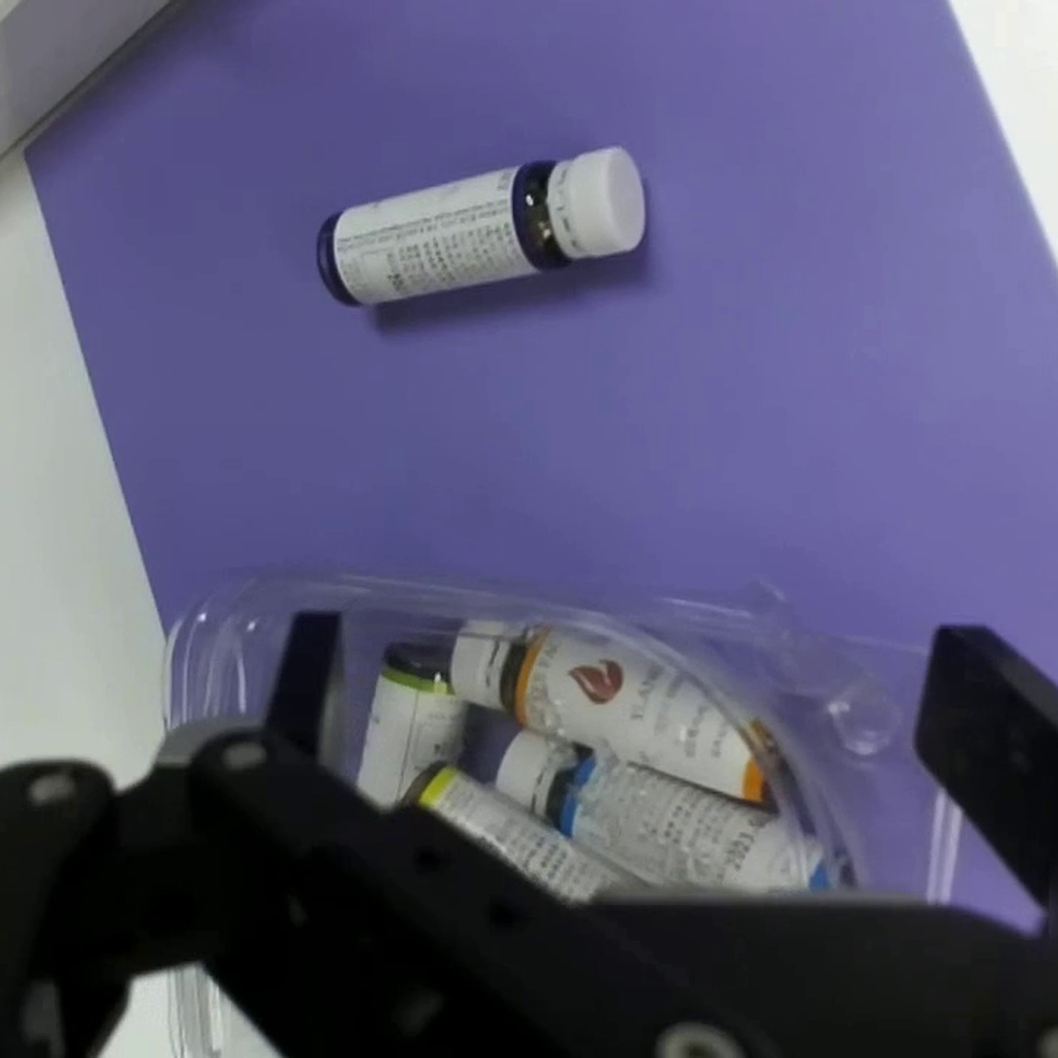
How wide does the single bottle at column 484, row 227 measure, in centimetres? ~2.4 cm.
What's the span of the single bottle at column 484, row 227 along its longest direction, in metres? ~0.081 m.
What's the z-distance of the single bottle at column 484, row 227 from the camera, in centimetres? ~24.1 cm.
